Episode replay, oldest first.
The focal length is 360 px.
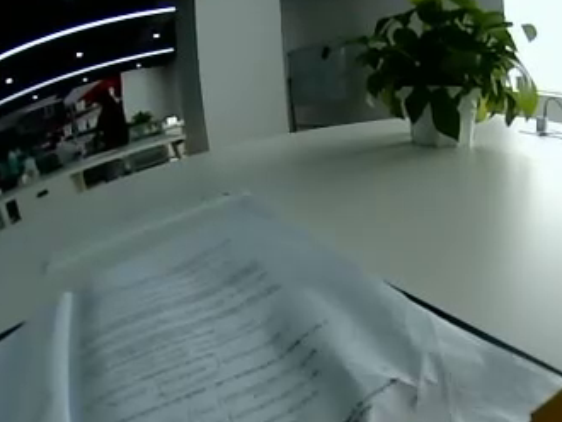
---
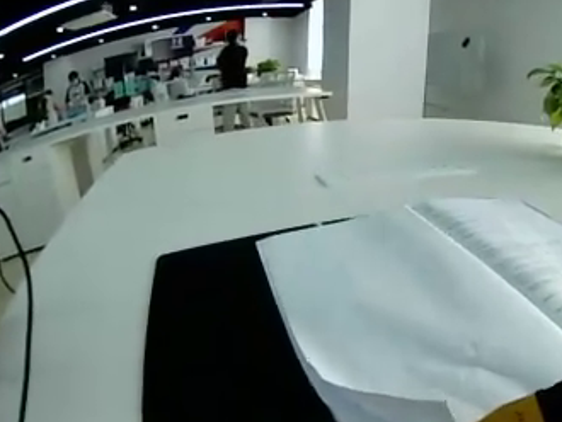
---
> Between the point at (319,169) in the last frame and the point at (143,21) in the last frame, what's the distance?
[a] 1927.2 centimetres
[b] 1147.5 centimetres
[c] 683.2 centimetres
[c]
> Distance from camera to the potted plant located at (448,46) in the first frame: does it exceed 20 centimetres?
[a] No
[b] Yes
[b]
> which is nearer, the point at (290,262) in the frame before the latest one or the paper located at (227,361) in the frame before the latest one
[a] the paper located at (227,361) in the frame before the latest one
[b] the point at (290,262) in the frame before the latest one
[a]
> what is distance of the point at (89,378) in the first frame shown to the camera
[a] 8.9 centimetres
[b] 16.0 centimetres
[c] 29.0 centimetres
[b]
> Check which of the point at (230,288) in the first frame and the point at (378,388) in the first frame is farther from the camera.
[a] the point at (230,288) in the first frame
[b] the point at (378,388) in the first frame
[a]
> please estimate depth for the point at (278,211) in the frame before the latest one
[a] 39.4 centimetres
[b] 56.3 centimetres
[a]
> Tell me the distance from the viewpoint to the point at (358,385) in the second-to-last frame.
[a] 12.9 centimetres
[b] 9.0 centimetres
[a]
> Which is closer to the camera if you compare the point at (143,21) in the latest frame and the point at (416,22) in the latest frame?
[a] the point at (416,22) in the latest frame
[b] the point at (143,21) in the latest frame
[a]
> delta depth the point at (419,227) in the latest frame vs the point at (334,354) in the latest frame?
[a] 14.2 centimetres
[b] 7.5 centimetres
[a]
